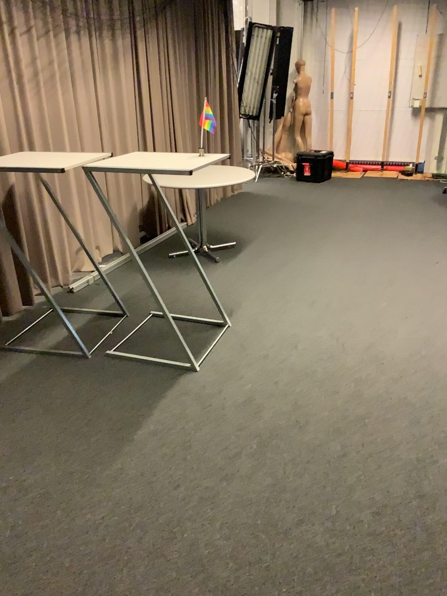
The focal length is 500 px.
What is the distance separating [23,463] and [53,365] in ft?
2.65

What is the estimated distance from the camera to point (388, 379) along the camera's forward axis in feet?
8.61

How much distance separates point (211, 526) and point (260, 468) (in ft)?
1.15

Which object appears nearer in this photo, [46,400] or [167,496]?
[167,496]

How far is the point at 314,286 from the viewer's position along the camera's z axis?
3.83 metres

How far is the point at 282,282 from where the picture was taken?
12.9 ft

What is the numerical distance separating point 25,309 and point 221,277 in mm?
1511

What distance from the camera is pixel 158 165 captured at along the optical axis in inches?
109

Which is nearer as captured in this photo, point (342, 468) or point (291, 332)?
point (342, 468)

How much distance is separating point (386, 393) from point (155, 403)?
45.9 inches

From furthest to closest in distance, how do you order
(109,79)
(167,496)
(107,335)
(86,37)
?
(109,79), (86,37), (107,335), (167,496)

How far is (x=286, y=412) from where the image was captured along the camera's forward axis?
2396 mm

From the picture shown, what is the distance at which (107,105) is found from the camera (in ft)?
13.7

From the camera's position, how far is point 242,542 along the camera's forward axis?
172 centimetres

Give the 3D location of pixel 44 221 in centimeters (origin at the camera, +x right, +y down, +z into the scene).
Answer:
(-130, -51, 362)

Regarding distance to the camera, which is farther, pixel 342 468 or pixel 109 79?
pixel 109 79

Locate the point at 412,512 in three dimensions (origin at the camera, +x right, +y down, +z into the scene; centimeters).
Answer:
(70, 81, 182)

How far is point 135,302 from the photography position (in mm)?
3609

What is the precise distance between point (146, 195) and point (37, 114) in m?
1.56

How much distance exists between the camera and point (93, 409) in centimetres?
244

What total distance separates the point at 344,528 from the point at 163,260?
3.07 metres

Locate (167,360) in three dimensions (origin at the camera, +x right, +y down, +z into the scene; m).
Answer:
(-0.32, 0.40, 2.86)

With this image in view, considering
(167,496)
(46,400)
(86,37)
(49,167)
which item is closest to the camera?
(167,496)
